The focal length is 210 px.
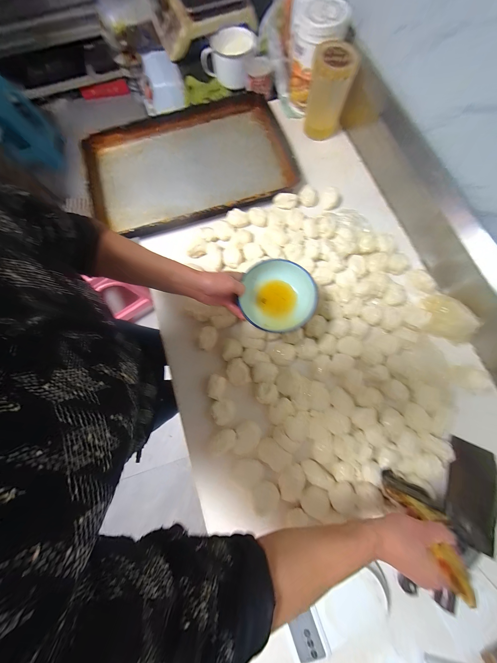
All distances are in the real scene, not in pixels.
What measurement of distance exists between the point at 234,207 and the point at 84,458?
646 millimetres

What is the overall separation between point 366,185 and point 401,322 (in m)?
0.46

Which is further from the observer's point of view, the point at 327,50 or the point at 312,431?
the point at 327,50

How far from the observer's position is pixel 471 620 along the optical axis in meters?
0.39

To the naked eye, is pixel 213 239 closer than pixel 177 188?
Yes

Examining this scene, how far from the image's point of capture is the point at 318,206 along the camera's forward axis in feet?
2.06

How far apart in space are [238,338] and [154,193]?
0.56 metres

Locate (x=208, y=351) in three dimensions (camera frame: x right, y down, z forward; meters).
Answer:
(-0.099, 0.051, 0.522)

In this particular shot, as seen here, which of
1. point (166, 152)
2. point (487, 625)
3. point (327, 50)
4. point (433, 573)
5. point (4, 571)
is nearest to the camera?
point (4, 571)

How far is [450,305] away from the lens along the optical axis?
0.49m

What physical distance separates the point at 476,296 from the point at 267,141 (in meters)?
0.76

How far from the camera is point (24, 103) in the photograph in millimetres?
1553

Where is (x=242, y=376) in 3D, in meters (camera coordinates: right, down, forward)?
(-0.014, 0.109, 0.512)

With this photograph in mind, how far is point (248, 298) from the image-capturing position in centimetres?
48.1

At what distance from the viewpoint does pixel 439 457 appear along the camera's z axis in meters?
0.45

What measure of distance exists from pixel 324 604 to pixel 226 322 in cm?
66.2

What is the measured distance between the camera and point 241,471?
0.46 m

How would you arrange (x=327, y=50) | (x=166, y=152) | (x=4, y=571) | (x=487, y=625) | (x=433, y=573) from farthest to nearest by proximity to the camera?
1. (x=166, y=152)
2. (x=327, y=50)
3. (x=487, y=625)
4. (x=433, y=573)
5. (x=4, y=571)

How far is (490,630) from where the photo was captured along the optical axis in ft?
1.24

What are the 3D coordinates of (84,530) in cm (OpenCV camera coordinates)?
(-10.5, 12.7, 13.4)

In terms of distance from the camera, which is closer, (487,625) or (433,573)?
(433,573)

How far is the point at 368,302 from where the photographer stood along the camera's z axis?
0.54 meters

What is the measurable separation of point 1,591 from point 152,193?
82.7 cm
